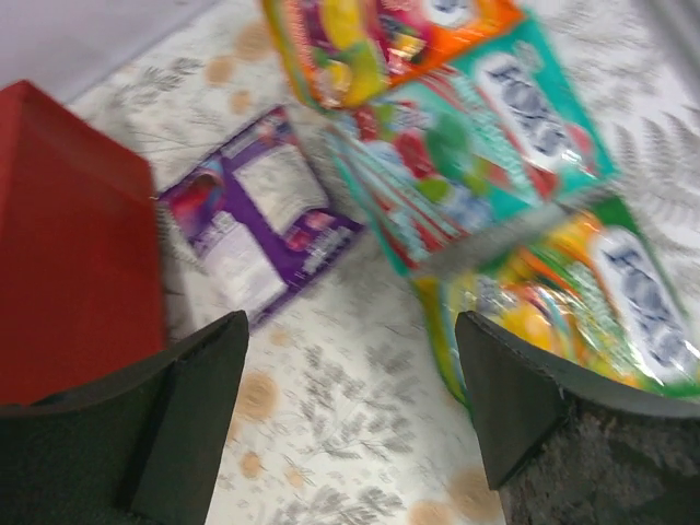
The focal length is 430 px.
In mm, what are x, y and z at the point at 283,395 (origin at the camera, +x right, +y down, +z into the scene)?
(-55, 101, 339)

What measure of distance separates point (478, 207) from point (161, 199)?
255mm

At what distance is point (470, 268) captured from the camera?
31.1 cm

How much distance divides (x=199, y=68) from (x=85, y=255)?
0.671 ft

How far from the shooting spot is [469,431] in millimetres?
302

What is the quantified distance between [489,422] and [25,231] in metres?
0.272

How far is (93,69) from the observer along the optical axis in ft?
1.345

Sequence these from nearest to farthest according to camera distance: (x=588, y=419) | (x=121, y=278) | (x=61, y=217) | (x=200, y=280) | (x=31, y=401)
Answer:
(x=588, y=419) < (x=31, y=401) < (x=61, y=217) < (x=121, y=278) < (x=200, y=280)

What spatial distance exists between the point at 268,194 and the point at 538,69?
0.209m

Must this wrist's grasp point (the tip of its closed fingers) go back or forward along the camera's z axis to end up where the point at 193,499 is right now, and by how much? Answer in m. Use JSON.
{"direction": "back", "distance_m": 0.049}

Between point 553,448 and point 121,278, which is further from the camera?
point 121,278

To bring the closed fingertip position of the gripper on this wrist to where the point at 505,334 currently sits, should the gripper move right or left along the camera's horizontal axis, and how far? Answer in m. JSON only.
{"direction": "right", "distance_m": 0.043}

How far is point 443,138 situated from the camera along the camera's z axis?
0.301 metres

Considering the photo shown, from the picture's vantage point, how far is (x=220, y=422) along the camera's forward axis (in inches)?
4.75

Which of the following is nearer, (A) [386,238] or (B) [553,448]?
(B) [553,448]

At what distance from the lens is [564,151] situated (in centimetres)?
28.2

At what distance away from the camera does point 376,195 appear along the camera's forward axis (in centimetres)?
31.1

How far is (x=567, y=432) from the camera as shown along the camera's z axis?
7.3 centimetres

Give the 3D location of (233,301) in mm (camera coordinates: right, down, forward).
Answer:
(-89, 25, 317)

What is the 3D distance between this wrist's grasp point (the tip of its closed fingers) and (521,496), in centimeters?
7.4

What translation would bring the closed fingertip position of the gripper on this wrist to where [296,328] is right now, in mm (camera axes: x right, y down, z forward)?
(-45, 30, 192)

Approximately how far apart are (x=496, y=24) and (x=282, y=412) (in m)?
0.331

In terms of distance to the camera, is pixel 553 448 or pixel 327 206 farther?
pixel 327 206

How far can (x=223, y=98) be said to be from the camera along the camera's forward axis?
14.77 inches

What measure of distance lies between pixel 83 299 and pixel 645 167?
37.9cm

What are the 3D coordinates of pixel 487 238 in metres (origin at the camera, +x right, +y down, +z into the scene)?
(0.097, -0.021, 0.310)

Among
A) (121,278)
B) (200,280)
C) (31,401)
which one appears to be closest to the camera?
(31,401)
